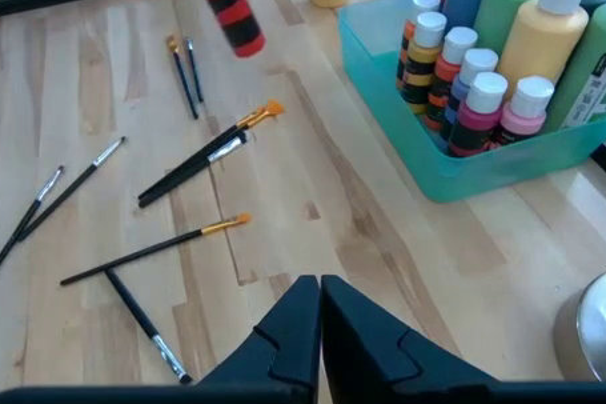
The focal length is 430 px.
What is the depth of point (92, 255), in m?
0.385
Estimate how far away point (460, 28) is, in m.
0.380
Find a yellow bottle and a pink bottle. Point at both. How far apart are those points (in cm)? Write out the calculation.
Yellow bottle: pixel (550, 20), depth ~ 31.6 cm
Pink bottle: pixel (480, 111), depth ~ 34.7 cm
Difference across the image ~ 7.1 cm
Depth difference = 34.7 - 31.6 = 3.1 cm
Distance = sqrt(difference across the image**2 + depth difference**2) = sqrt(7.1**2 + 3.1**2) = 7.7 cm
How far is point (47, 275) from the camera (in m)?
0.376
